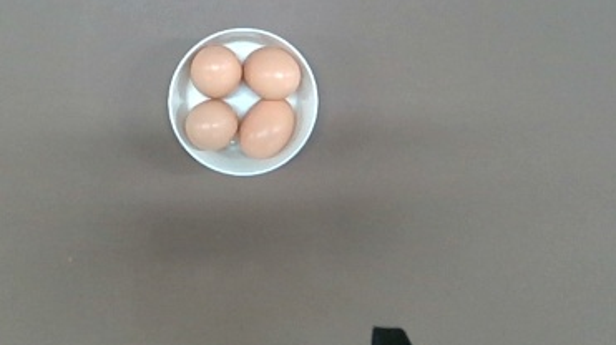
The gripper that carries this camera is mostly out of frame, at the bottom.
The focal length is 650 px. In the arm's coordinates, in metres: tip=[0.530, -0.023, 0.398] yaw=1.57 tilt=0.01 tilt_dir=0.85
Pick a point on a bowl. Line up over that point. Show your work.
Bowl: pixel (243, 38)
Spot straight below the gripper: (208, 128)
Error right in the picture: about 0.030 m
Error up in the picture: about 0.069 m
Picture right, in the arm's axes = (cos(yaw), sin(yaw)) = (cos(1.57), sin(1.57)) = (0.001, 1.000)
Picture up, in the arm's axes = (-sin(yaw), cos(yaw)) = (-1.000, 0.001)
Move = error right * picture right + error up * picture up = 0.030 * (0.001, 1.000) + 0.069 * (-1.000, 0.001) = (-0.069, 0.030) m
Goal = tip + move = (0.530, -0.023) + (-0.069, 0.030) = (0.461, 0.007) m
Distance to move = sqrt((-0.069)^2 + 0.030^2) = 0.075 m
Lined up before moving (within 0.02 m)? 0.075 >= 0.02, so no
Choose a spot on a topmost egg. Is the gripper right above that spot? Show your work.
Topmost egg: pixel (216, 67)
Spot straight below the gripper: (208, 128)
Error right in the picture: about 0.008 m
Error up in the picture: about 0.048 m
Picture right, in the arm's axes = (cos(yaw), sin(yaw)) = (cos(1.57), sin(1.57)) = (0.001, 1.000)
Picture up, in the arm's axes = (-sin(yaw), cos(yaw)) = (-1.000, 0.001)
Move = error right * picture right + error up * picture up = 0.008 * (0.001, 1.000) + 0.048 * (-1.000, 0.001) = (-0.048, 0.008) m
Goal = tip + move = (0.530, -0.023) + (-0.048, 0.008) = (0.482, -0.015) m
Distance to move = sqrt((-0.048)^2 + 0.008^2) = 0.049 m
Lined up (within 0.02 m)? 0.049 >= 0.02, so no
